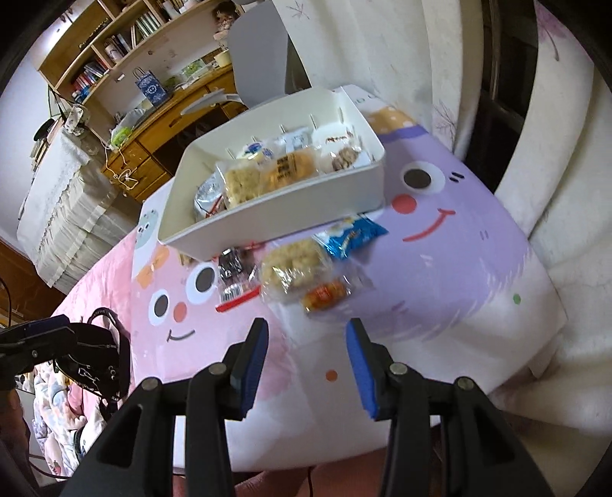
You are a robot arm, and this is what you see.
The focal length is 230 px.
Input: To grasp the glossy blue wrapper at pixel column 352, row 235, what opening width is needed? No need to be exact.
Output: ~4 centimetres
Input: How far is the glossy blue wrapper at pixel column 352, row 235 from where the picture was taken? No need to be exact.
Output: ~25 centimetres
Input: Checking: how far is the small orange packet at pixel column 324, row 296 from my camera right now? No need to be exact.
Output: ~25 centimetres
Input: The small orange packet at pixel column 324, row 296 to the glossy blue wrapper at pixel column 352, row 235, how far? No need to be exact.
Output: ~7 centimetres
